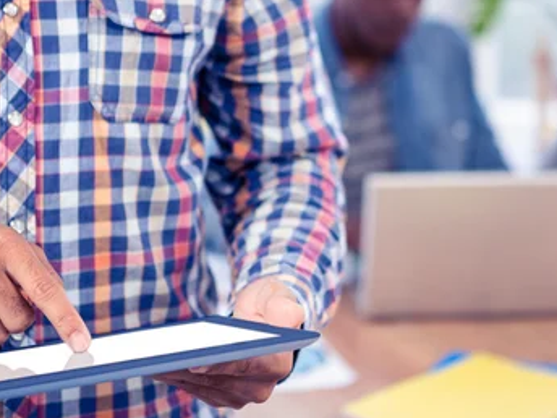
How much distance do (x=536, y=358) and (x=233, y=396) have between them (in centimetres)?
106

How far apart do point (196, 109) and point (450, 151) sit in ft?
6.52

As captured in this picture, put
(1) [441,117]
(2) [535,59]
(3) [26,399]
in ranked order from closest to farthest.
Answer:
(3) [26,399] → (1) [441,117] → (2) [535,59]

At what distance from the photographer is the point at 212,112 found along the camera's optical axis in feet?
3.84

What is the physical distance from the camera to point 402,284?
2055 millimetres

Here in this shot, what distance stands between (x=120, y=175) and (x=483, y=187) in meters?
1.09

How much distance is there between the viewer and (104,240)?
1018 mm

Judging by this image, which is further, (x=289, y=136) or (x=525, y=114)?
(x=525, y=114)

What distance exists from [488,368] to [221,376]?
3.14 ft

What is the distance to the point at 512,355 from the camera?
6.26 ft

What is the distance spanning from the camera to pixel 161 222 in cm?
104

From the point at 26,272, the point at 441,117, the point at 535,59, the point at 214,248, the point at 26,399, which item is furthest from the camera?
the point at 535,59

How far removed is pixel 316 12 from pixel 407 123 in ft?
1.24

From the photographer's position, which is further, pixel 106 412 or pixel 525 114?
pixel 525 114

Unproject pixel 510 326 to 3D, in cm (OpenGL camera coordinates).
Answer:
(42, -21, -205)

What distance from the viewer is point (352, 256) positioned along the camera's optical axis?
2.38m

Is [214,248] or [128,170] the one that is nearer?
[128,170]

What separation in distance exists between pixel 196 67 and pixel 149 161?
0.11m

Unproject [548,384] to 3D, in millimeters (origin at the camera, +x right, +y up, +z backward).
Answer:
(414, -270, -1740)

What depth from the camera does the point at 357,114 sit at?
2911 millimetres

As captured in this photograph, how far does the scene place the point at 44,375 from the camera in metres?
0.79

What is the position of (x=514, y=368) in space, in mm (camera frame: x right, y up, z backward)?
(376, -255, -1813)

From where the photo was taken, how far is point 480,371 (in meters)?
1.80
